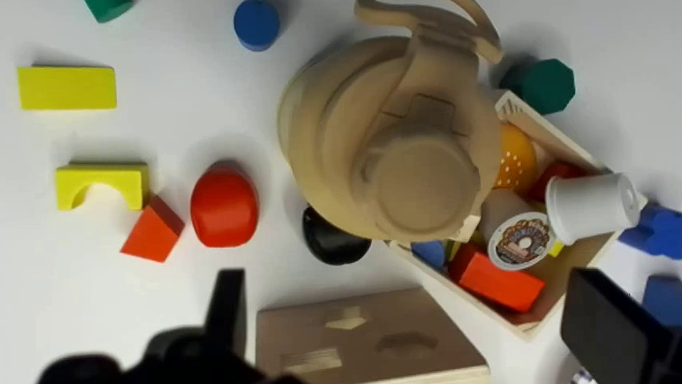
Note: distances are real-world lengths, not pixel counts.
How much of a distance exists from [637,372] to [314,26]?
356 mm

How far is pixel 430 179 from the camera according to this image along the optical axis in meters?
0.199

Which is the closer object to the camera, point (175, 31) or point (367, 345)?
point (367, 345)

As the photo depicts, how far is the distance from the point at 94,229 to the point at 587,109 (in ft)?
1.282

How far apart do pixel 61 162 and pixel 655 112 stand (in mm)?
455

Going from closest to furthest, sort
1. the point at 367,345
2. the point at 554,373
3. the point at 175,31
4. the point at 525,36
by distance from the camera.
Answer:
the point at 367,345 < the point at 175,31 < the point at 525,36 < the point at 554,373

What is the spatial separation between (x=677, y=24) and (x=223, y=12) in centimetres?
33.8

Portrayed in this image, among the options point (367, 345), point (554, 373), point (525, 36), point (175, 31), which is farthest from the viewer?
point (554, 373)

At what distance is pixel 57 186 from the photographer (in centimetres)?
40.6

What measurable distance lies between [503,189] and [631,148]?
4.53 inches

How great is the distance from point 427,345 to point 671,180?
25.5 centimetres

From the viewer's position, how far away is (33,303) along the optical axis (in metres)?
0.445

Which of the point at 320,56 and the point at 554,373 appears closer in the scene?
the point at 320,56

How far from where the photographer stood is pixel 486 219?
1.415ft

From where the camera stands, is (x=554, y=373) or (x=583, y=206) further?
(x=554, y=373)

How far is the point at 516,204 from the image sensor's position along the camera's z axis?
16.85 inches

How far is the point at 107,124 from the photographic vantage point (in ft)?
1.408

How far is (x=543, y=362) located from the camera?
19.83 inches

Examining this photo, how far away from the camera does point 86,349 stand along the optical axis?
17.99 inches

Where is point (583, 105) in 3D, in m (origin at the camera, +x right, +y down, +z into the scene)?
(0.184, -0.065, 0.472)

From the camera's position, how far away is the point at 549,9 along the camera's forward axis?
0.456 m

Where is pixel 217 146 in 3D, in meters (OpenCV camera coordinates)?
(-0.094, -0.034, 0.442)

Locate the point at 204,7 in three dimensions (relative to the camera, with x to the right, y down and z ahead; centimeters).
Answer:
(-9.9, -13.2, 42.5)
